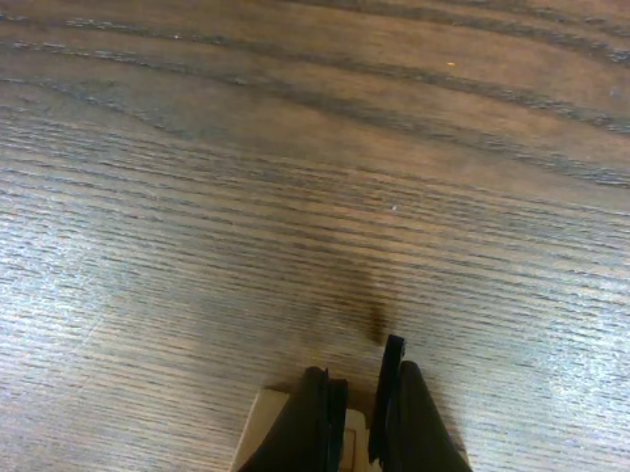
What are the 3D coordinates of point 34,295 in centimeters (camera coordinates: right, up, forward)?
(-7.4, -1.6, 11.5)

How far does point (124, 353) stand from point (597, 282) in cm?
12.1

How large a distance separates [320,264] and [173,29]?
0.190ft

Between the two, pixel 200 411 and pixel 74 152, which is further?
pixel 200 411

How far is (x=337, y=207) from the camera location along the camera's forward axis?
0.309ft

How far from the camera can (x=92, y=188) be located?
101mm

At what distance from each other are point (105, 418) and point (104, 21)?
10.9 cm

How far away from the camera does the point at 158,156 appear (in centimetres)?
9.6

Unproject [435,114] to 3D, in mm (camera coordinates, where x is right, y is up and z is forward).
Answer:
(24, 24, 84)

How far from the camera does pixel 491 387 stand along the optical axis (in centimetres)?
10.7

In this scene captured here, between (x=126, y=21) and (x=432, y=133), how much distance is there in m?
0.065

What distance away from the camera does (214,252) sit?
0.103m

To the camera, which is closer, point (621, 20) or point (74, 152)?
point (621, 20)

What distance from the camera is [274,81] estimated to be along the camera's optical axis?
0.086m

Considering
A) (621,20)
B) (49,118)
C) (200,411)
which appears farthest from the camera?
(200,411)

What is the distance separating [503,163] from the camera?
0.281 ft

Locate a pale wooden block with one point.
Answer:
[261,433]

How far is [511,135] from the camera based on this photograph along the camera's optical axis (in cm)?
8.3
